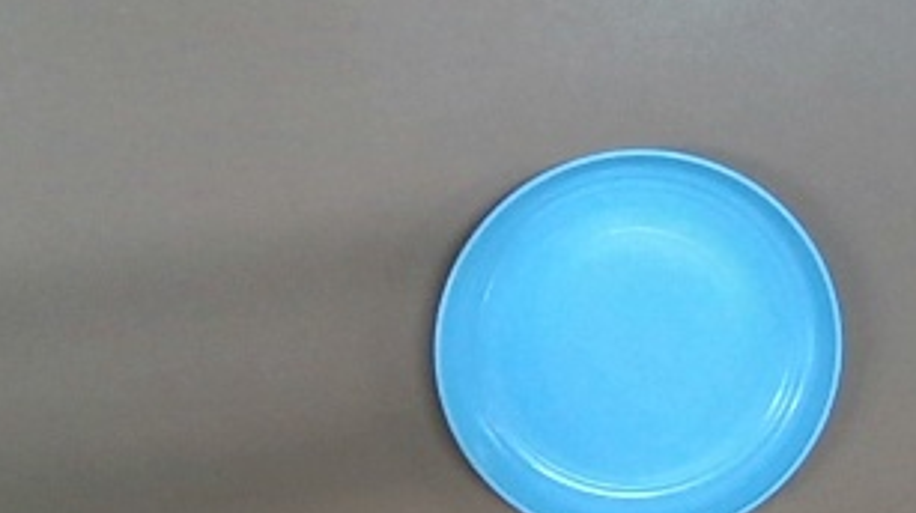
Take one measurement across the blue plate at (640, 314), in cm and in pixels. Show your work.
True span ~ 19.6 cm
Edges: (437, 347), (839, 347)
Span in the image = 839 - 437 = 402 px
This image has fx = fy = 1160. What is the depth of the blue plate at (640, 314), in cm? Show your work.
Depth = focal length * true span / span in the image = 1160 * 19.6 / 402 = 56.6 cm
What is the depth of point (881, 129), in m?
0.559
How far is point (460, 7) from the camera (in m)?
0.548
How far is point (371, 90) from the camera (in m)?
0.557
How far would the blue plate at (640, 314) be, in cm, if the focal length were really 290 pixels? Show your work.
Depth = focal length * true span / span in the image = 290 * 19.6 / 402 = 14.1 cm
